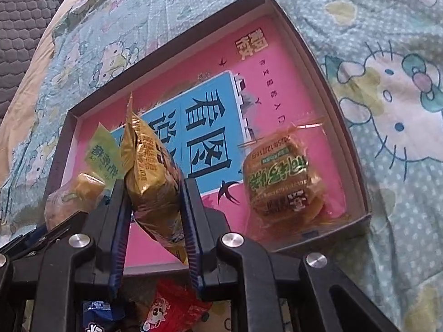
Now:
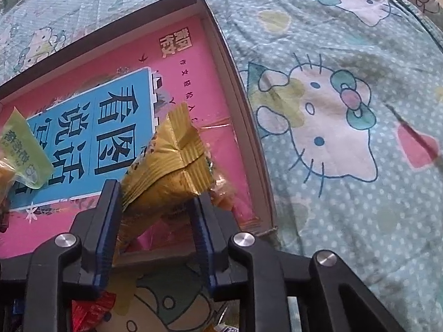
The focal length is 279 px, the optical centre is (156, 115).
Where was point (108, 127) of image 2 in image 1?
[197, 132]
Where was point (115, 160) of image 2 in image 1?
[208, 163]
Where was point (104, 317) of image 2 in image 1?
[202, 318]
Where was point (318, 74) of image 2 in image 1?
[390, 60]
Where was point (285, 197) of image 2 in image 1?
[373, 184]
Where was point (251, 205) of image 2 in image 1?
[344, 195]
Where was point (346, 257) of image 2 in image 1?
[430, 238]
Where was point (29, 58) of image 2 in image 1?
[103, 73]
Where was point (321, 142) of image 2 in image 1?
[401, 127]
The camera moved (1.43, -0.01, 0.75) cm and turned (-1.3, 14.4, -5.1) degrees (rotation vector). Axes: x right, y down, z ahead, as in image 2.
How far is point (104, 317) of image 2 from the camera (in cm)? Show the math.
Match in image 1: (202, 318)
Lens distortion: too large to triangulate
Depth by eye ≈ 14.3 cm
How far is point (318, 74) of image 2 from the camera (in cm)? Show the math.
Match in image 1: (390, 60)
Lens distortion: too large to triangulate
Depth by eye ≈ 17.7 cm
